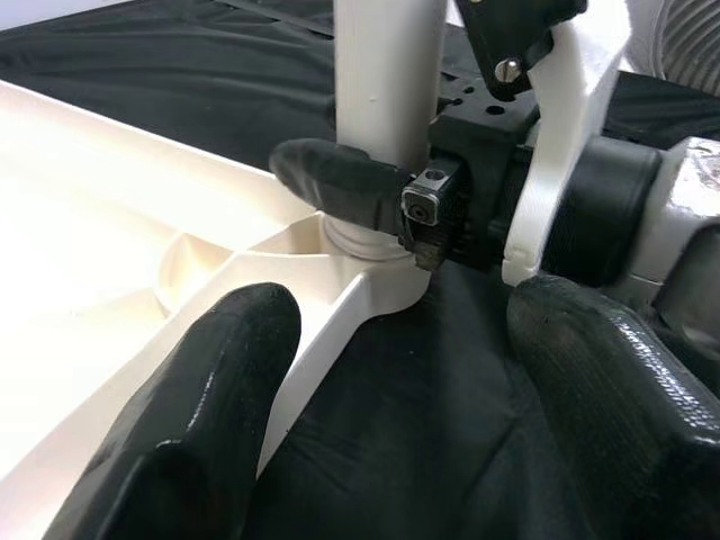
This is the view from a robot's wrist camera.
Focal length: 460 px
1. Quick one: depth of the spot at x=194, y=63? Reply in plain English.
The spot at x=194, y=63 sits about 41.9 cm away.
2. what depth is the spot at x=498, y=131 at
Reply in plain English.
Close to 12.6 cm.
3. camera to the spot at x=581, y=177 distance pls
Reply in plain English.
I'd say 12.6 cm.
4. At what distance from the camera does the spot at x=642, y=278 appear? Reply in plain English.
It's about 12.4 cm away.
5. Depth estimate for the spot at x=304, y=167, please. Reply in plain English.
Depth: 16.7 cm.
